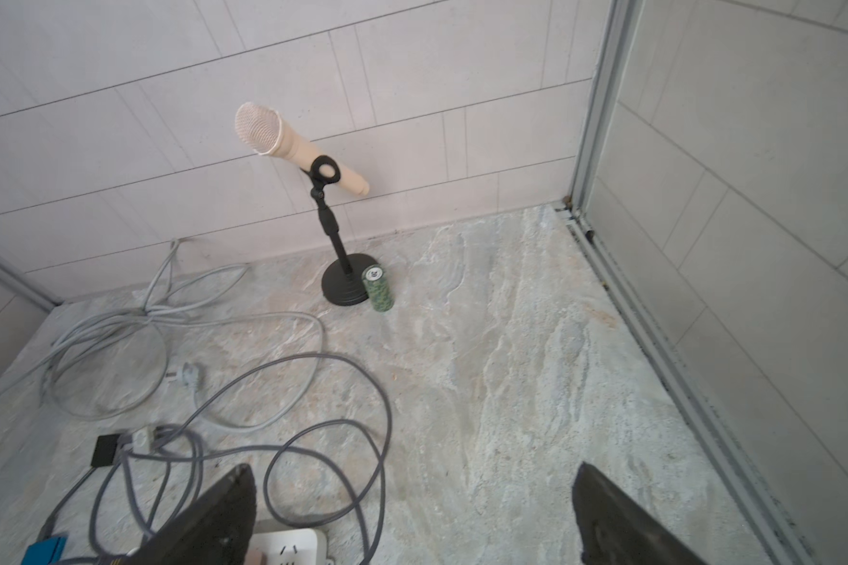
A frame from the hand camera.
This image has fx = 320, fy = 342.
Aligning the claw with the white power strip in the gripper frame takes 0.11 meters left and 0.28 meters down.
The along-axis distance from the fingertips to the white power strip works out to 0.13 meters.
